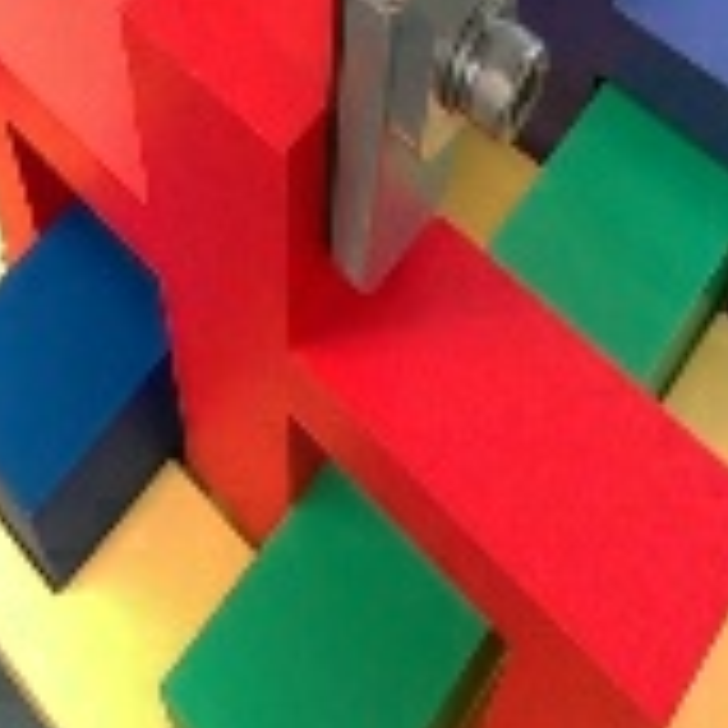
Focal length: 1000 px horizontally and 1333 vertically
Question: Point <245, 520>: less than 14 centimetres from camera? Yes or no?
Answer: No

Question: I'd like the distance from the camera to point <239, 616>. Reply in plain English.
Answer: About 17 centimetres from the camera.

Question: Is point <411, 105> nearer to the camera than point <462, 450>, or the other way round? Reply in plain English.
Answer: Closer: point <411, 105>

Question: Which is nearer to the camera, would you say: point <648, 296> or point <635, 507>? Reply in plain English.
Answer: It's point <635, 507>.

